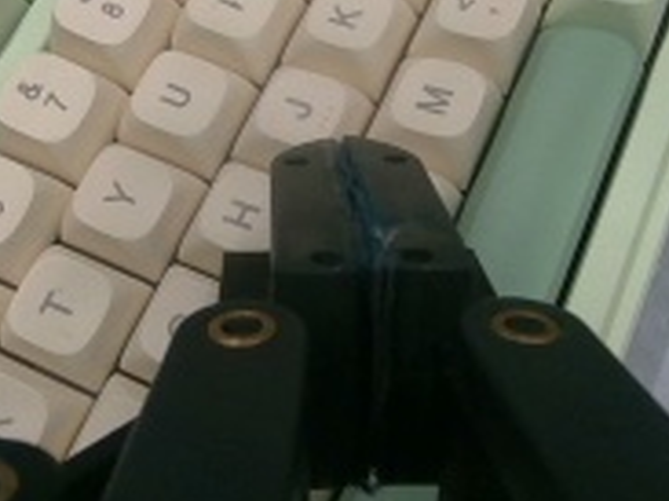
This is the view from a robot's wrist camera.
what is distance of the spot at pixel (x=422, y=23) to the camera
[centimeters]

around 13.2 cm

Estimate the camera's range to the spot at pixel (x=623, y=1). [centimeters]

around 12.7 cm

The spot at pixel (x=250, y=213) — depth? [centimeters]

around 11.8 cm

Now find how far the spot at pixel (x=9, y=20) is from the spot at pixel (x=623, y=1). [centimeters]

around 10.2 cm

